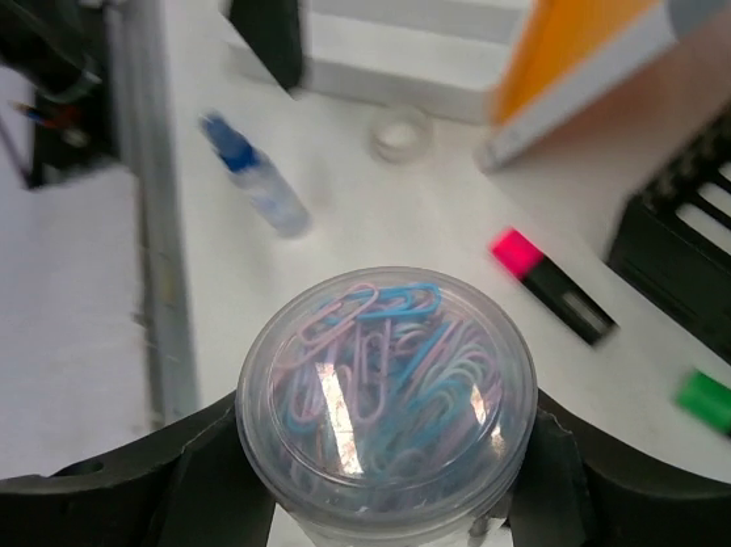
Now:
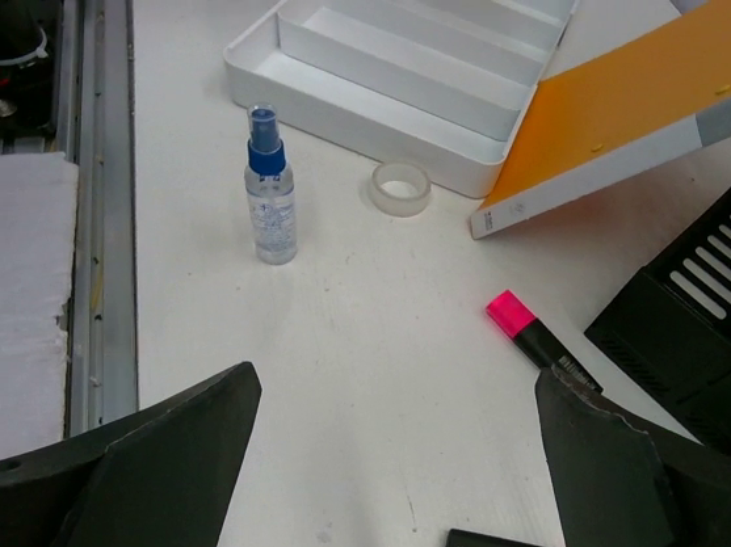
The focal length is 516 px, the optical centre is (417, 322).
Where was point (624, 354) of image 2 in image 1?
[642, 283]
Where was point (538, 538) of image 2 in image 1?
hidden
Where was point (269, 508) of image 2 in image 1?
hidden
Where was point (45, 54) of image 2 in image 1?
[97, 79]
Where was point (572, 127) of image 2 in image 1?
[575, 21]
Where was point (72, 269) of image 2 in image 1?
[145, 270]
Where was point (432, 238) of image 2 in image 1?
[439, 180]
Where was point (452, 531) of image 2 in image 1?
hidden
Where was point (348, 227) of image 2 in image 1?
[356, 186]
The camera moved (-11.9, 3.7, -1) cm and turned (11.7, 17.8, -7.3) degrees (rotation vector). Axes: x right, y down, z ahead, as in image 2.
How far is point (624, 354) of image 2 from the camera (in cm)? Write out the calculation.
Match in image 1: (642, 283)
Lens distortion: small
Without the rotation = (642, 283) rotated by (-11.7, -17.8, 7.3) degrees = (467, 405)
Disparity in x = 467 − 624 = -157 px
Pixels from centre = 467 − 417 = 50 px
Depth = (focal length × move right − pixels from centre × move ahead) / disparity = (516 × (-11.9) − 50 × (-1)) / (-157) = (-6140.4 − (-50)) / (-157) = -6090.4 / (-157) = 38.8 cm
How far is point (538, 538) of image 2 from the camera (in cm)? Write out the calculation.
Match in image 1: hidden, so can't triangulate
Estimated depth ≈ 32.6 cm
